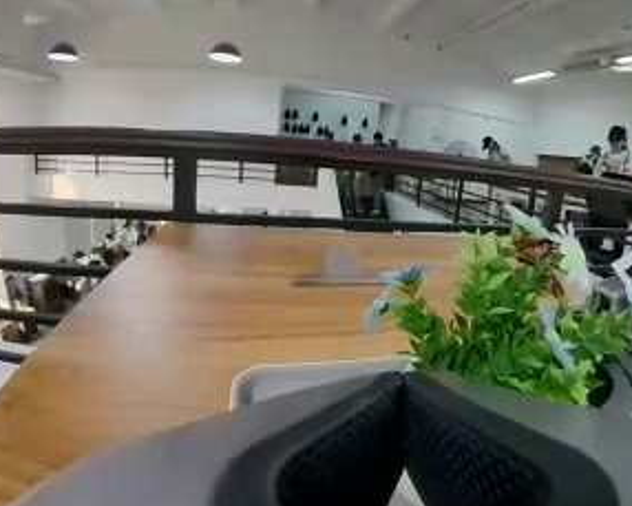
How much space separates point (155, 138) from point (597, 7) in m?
5.217

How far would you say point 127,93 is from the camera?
231.26 inches

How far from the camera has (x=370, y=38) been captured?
5.662 meters

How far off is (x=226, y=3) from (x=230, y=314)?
22.278 ft

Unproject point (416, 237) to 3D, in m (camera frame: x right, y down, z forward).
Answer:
(0.260, -0.038, 0.848)

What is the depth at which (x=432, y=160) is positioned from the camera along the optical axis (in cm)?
90.7

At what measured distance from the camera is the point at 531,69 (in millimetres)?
4989

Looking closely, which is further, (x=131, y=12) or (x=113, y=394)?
(x=131, y=12)

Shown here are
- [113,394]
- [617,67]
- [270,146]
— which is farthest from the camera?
[617,67]

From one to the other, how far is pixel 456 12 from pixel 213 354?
234.36 inches

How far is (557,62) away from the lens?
13.989 ft

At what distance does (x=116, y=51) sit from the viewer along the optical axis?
5445 millimetres

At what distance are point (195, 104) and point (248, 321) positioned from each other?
22.303 ft

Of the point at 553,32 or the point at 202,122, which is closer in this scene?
the point at 553,32

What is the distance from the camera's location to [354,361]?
34.6cm

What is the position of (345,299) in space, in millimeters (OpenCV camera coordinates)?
(43, 70, 501)

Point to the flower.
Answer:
[509, 321]

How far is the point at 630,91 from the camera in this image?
3.570 metres
